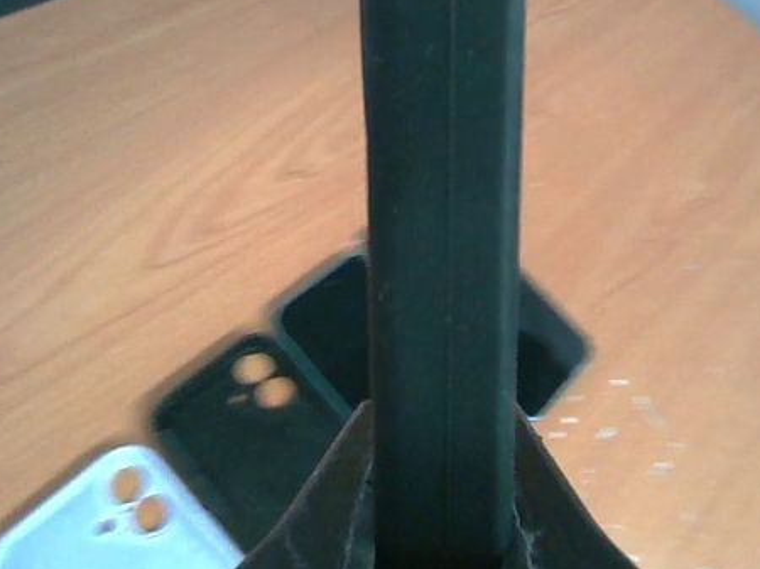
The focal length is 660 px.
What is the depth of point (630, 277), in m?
0.452
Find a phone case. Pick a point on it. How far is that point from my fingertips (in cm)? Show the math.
Where the fingertips would meet: at (436, 443), depth: about 9.5 cm
Phone case: at (247, 428), depth: about 33.1 cm
Ahead = object depth - fingertip depth = 33.1 - 9.5 = 23.6 cm
Right of the fingertips: about -9.2 cm
Down from the fingertips: about 7.9 cm
Straight-line distance = sqrt(ahead^2 + right^2 + down^2) = sqrt(23.6^2 + (-9.2)^2 + 7.9^2) = 26.5 cm
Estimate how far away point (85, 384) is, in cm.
32.6
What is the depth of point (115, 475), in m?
0.307
